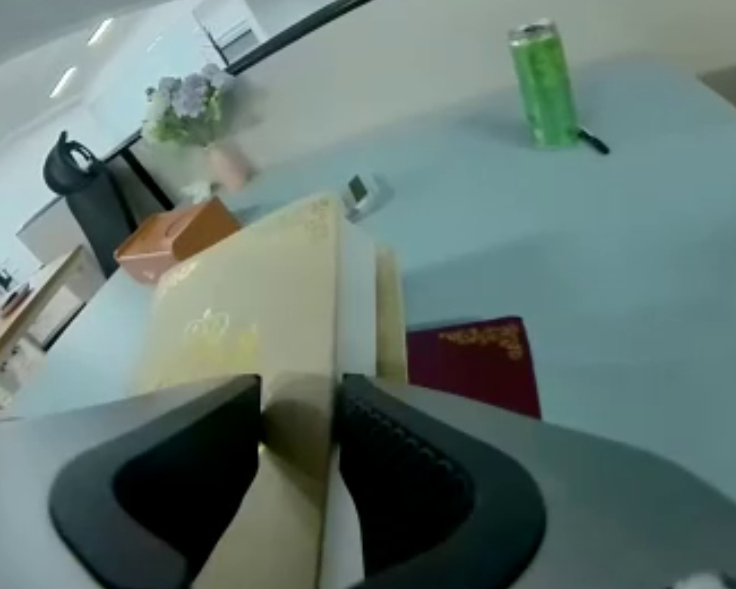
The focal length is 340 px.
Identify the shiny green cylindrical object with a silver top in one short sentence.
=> It is a drink can.
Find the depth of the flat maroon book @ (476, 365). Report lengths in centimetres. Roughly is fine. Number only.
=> 21
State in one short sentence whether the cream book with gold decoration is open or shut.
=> The cream book is shut.
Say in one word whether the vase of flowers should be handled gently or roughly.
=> Gently
